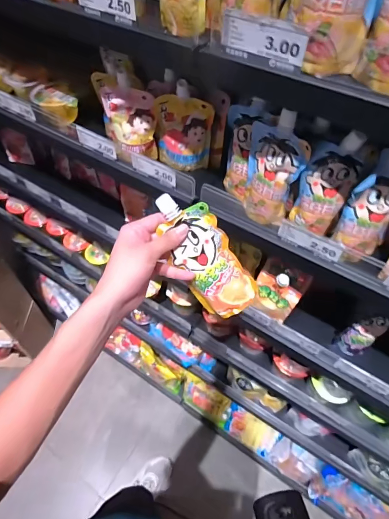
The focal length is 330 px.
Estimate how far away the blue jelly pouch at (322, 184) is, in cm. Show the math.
Endpoints: (358, 131), (301, 227)
Actual size ≈ 14.5 cm
Size in pixels = √((358 - 301)² + (227 - 131)²) = 112 px
Depth = focal length × actual size / size in pixels = 330 × 14.5 / 112 = 42.7 cm
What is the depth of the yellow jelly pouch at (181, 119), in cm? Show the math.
Endpoints: (184, 79), (184, 171)
Actual size ≈ 15.0 cm
Size in pixels = 171 - 79 = 92 px
Depth = focal length × actual size / size in pixels = 330 × 15.0 / 92 = 53.8 cm
